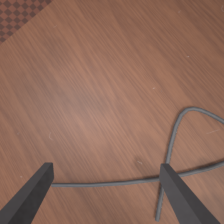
> Out of point <201, 181> and point <34, 93>, which is closer in?
point <201, 181>
> Not the pixel distance, the real one: how far is point <118, 191> from point <208, 109> (mm)?
209mm
> What's the distance to point <202, 87> from the camera position (mm)?
242mm
> In this picture, how far from the camera is point <74, 198> (mm)?
258mm
> how far point <201, 181> from point <202, 87>
Use mm.
155mm
> Tell me how far into the scene point <95, 185> sits, measured from the camera. Use mm.
247mm
